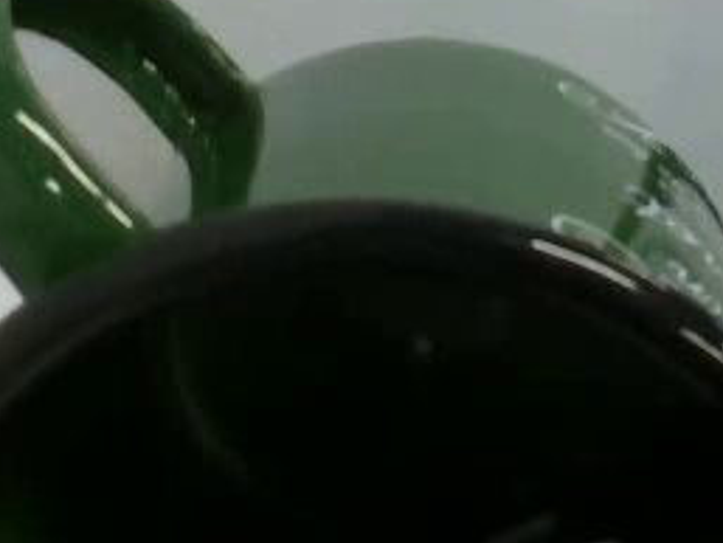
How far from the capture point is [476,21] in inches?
37.86

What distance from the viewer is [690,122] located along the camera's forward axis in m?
0.96

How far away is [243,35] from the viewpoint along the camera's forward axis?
1.01 m

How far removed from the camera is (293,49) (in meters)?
1.01

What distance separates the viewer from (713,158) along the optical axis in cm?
97.6
